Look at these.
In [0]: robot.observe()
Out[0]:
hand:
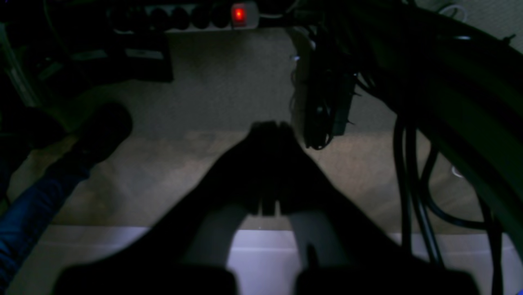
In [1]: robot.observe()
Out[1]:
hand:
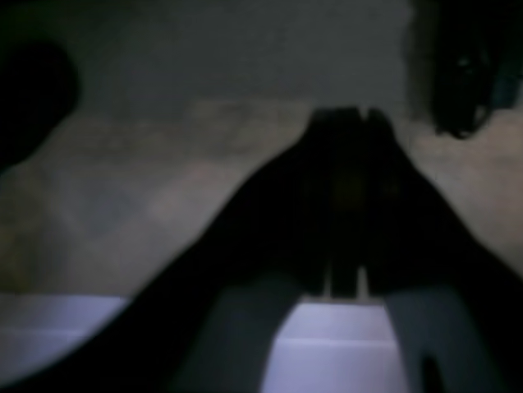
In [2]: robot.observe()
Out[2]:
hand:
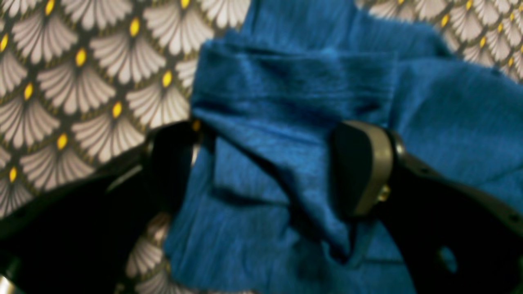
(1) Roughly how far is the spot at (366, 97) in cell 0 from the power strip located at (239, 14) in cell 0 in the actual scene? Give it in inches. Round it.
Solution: Approximately 16 in
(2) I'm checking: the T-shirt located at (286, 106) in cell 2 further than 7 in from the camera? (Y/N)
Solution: N
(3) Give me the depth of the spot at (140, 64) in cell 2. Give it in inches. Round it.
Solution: Approximately 4 in
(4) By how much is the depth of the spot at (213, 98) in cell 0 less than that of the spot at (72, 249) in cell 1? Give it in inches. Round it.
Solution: 16 in
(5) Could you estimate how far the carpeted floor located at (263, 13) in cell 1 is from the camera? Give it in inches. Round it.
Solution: Approximately 24 in
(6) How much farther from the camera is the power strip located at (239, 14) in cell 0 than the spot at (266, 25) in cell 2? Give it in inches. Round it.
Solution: 13 in
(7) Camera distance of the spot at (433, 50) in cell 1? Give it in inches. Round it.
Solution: Approximately 24 in
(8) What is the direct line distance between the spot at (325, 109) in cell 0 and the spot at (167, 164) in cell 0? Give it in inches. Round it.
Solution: Approximately 24 in
